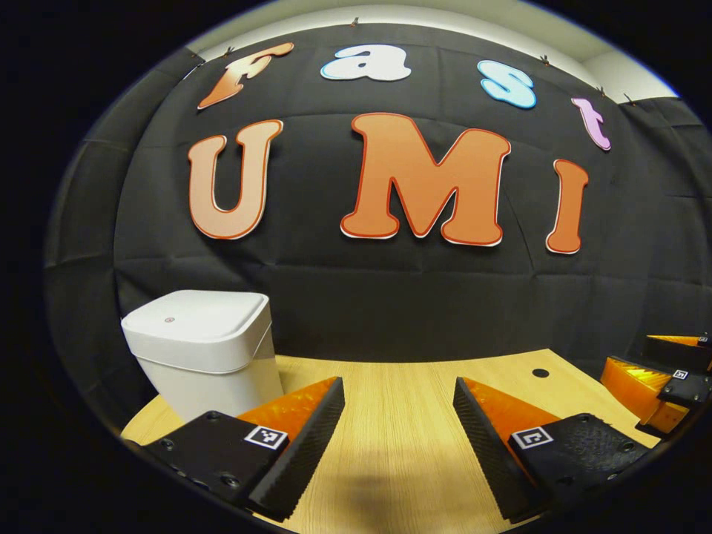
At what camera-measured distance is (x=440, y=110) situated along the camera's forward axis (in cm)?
39.8

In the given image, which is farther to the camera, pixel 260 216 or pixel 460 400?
pixel 260 216

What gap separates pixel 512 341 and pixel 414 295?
1.198ft

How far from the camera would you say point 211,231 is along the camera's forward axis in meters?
0.524

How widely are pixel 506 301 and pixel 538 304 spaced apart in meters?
0.121

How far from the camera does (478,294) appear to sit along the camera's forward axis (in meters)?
0.507

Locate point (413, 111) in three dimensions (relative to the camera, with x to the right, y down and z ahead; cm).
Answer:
(10.7, -39.2, 40.7)

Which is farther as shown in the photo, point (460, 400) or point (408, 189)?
point (408, 189)

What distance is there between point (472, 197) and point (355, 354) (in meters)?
0.522

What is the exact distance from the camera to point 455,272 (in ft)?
1.624

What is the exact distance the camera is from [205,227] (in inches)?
20.54

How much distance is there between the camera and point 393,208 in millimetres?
474

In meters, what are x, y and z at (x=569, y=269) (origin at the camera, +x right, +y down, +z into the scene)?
(0.592, 0.005, 0.466)

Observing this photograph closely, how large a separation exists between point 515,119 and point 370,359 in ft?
2.657

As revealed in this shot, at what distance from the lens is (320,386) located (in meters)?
0.129

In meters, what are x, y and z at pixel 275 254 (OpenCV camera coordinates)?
(-0.187, -0.032, 0.526)

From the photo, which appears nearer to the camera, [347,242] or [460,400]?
[460,400]

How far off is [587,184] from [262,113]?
0.890 meters

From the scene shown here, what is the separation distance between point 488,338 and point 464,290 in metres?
0.202

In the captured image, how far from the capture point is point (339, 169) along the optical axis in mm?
461

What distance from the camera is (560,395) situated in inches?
12.77
